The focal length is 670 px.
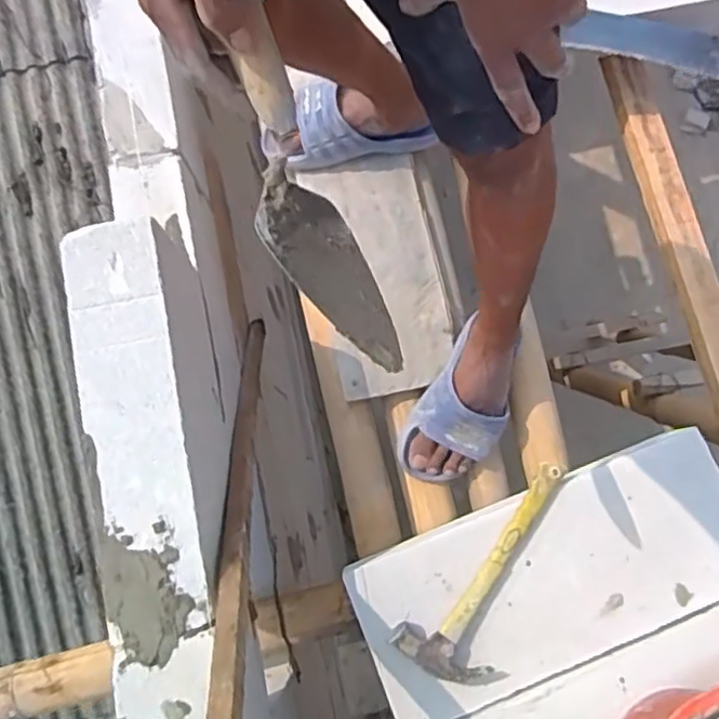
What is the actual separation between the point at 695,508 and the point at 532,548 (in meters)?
0.212

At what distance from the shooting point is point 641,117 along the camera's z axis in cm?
103.6

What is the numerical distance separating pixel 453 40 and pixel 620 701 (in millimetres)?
654

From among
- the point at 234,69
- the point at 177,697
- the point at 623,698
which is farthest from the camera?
the point at 623,698

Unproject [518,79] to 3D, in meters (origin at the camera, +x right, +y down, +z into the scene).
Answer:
(0.113, -0.198, 0.472)

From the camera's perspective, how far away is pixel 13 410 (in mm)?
2176

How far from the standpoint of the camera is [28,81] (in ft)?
7.176

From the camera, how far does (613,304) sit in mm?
2573

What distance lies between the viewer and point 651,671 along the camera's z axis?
741mm

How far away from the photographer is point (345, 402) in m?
0.921

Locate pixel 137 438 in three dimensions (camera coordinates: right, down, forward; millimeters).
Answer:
(-212, 76, 656)

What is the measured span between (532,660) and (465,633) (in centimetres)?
8.2

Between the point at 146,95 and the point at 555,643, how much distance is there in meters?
0.874

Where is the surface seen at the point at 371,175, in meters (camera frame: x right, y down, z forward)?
(0.018, -0.267, 0.977)

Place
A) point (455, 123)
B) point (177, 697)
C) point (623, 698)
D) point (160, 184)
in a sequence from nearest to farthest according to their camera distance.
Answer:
point (455, 123) < point (177, 697) < point (623, 698) < point (160, 184)

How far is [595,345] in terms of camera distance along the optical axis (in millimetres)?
2487

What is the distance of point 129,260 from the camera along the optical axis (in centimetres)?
68.6

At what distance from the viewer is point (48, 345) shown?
7.140 ft

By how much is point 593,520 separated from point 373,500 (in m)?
0.278

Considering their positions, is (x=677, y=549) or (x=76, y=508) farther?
(x=76, y=508)

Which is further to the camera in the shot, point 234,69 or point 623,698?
point 623,698

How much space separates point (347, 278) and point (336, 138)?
19.74 inches

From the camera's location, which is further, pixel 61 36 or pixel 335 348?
pixel 61 36
